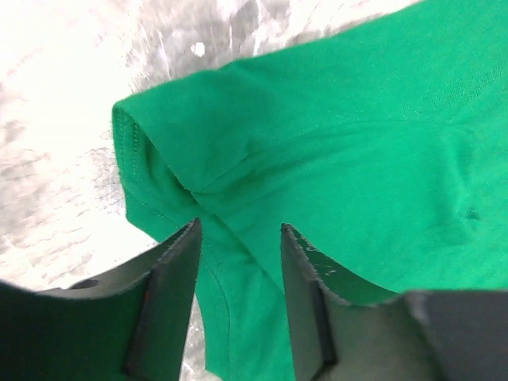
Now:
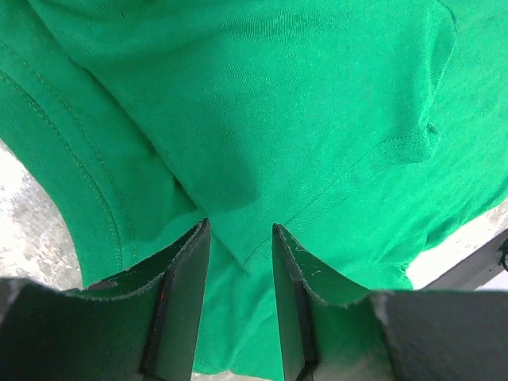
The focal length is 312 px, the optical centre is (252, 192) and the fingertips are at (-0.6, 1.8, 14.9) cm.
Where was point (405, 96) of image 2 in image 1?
[438, 194]
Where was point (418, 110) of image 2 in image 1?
[452, 204]
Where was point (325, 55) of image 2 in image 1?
[363, 179]
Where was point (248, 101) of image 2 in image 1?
[309, 217]
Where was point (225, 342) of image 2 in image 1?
out of view
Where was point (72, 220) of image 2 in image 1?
[202, 300]
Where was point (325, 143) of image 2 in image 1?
[374, 235]
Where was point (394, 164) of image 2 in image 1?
[442, 246]
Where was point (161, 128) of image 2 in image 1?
[255, 241]
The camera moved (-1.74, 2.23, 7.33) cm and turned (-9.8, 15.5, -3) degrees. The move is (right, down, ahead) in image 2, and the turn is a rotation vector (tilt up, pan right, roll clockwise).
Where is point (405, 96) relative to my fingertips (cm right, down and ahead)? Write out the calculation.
In image 1: (438, 194)
Lens distortion: small
With the camera's turn undone = (438, 194) rotated by (9.8, -15.5, 3) degrees = (340, 149)
Parallax in x = 340 − 405 = -65 px
Pixels from centre = 340 − 252 = 88 px
Depth = (focal length × move right − pixels from centre × move ahead) ÷ parallax = (312 × (-1.74) − 88 × 7.33) ÷ (-65) = (-542.88 − 645.04) ÷ (-65) = -1187.92 ÷ (-65) = 18.3 cm
Right of the camera = (x − centre x) × depth ÷ focal length = (405 − 252) × 18.3 ÷ 312 = 9.0 cm
Down from the camera = (y − centre y) × depth ÷ focal length = (96 − 192) × 18.3 ÷ 312 = -5.6 cm
Offset = (right, down, depth) − fingertips = (9.0, -5.6, 18.3) − (-0.6, 1.8, 14.9) = (9.6, -7.4, 3.4) cm
Between the fingers? no
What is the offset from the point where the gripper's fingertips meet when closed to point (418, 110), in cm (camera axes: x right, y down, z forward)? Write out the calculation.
In image 1: (452, 204)
Lens distortion: small
With the camera's turn undone = (452, 204) rotated by (9.8, -15.5, 3) degrees = (349, 159)
Parallax in x = 349 − 418 = -69 px
Pixels from centre = 349 − 252 = 97 px
Depth = (focal length × move right − pixels from centre × move ahead) ÷ parallax = (312 × (-1.74) − 97 × 7.33) ÷ (-69) = (-542.88 − 711.01) ÷ (-69) = -1253.89 ÷ (-69) = 18.2 cm
Right of the camera = (x − centre x) × depth ÷ focal length = (418 − 252) × 18.2 ÷ 312 = 9.7 cm
Down from the camera = (y − centre y) × depth ÷ focal length = (110 − 192) × 18.2 ÷ 312 = -4.8 cm
Offset = (right, down, depth) − fingertips = (9.7, -4.8, 18.2) − (-0.6, 1.8, 14.9) = (10.3, -6.6, 3.3) cm
Between the fingers? no
